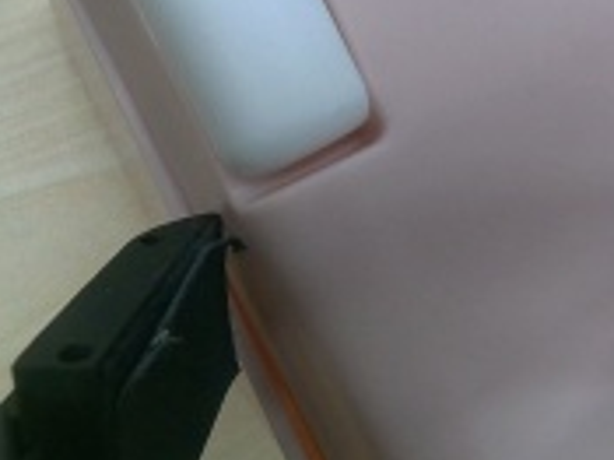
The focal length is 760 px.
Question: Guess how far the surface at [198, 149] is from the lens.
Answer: 0.092 meters

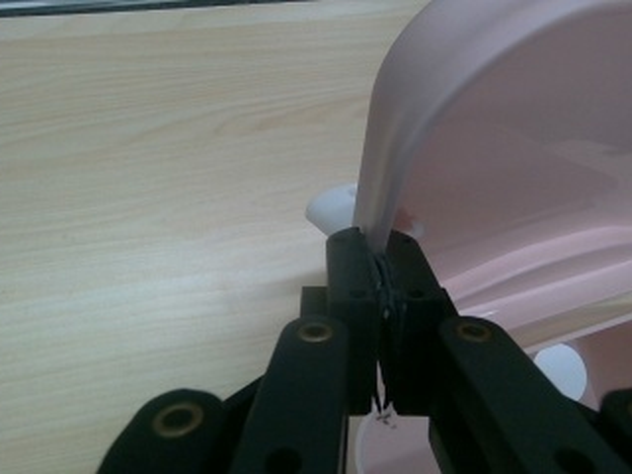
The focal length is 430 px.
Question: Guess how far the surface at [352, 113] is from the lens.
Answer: 0.354 meters

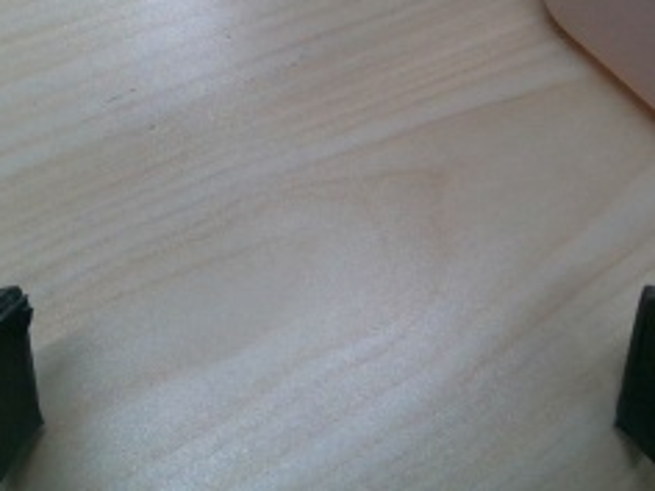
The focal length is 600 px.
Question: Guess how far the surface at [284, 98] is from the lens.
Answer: 0.129 meters

